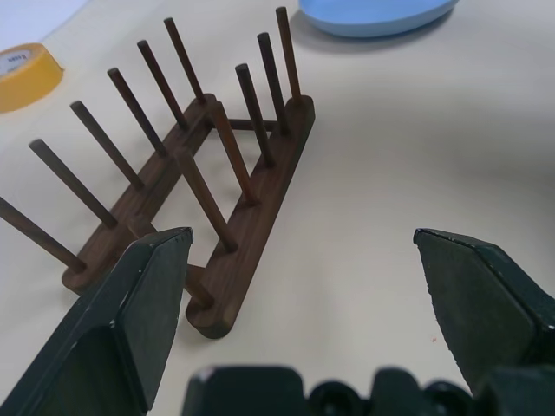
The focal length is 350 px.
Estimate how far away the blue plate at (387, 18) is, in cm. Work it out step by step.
Physical span ≈ 12.1 cm
Opposite edges: (308, 18), (437, 18)
Span in pixels = 437 - 308 = 129 px
Distance from the camera = focal length · physical span / span in pixels = 350 · 12.1 / 129 = 32.8 cm
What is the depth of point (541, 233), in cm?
17.7
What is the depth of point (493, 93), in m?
0.250
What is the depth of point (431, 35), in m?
0.312
